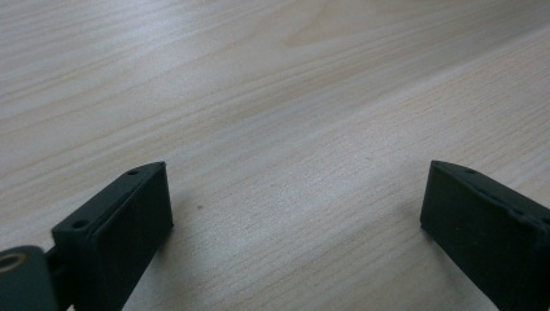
<question>Give the depth of pixel [510, 138] relative to the camera. In cm, please.</question>
<answer>11.9 cm</answer>
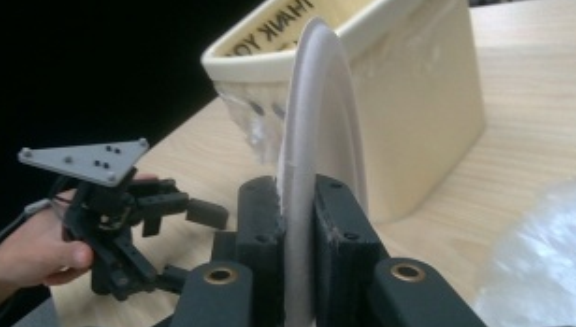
<question>Give the depth of pixel [17, 187] relative to the camera. In cm, please.</question>
<answer>110.1 cm</answer>
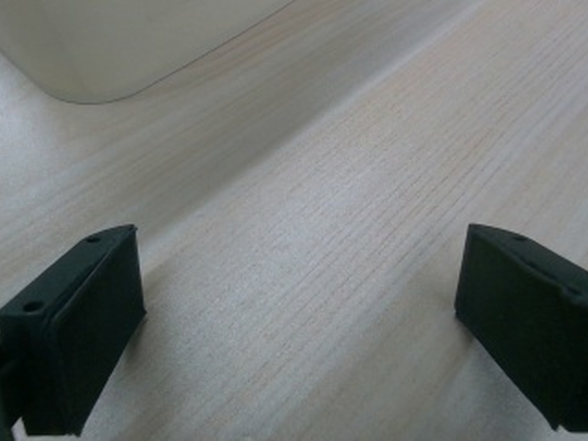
<question>Give the depth of pixel [39, 407] relative to the camera. In cm, please.</question>
<answer>6.0 cm</answer>
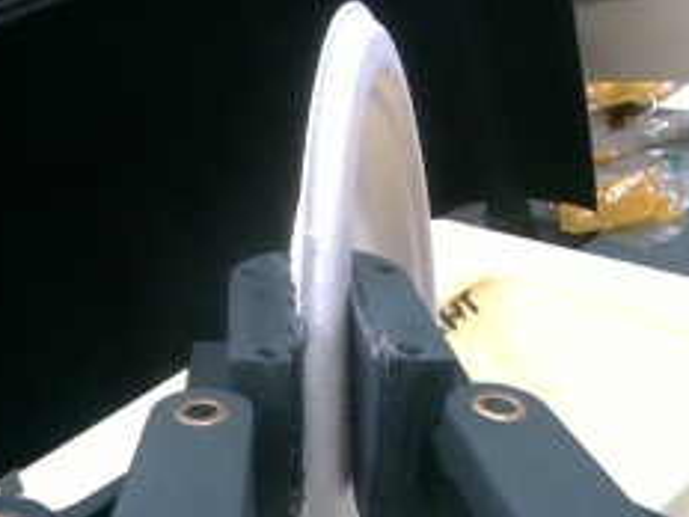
<question>Give the depth of pixel [639, 221] relative to the camera. In cm, please.</question>
<answer>183.4 cm</answer>
